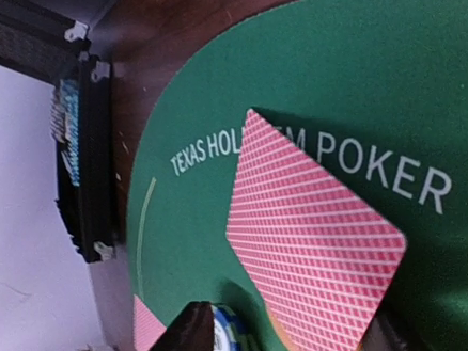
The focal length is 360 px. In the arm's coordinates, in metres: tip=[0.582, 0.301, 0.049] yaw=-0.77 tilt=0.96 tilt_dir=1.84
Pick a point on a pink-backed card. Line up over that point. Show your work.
Pink-backed card: pixel (318, 253)
Where the gripper would land: (320, 308)
Offset right in the picture ≈ -0.003 m
Offset up in the picture ≈ 0.017 m
Picture right, in the arm's axes = (cos(yaw), sin(yaw)) = (cos(-0.77), sin(-0.77)) = (0.718, -0.696)
Picture up, in the arm's axes = (-sin(yaw), cos(yaw)) = (0.696, 0.718)
Move = offset right × picture right + offset up × picture up = -0.003 × (0.718, -0.696) + 0.017 × (0.696, 0.718) = (0.010, 0.014) m
Goal = tip + move = (0.582, 0.301) + (0.010, 0.014) = (0.592, 0.315) m
Distance to move = √(0.010² + 0.014²) = 0.017 m
Lined up before moving (within 0.02 m)? 0.017 < 0.02, so yes
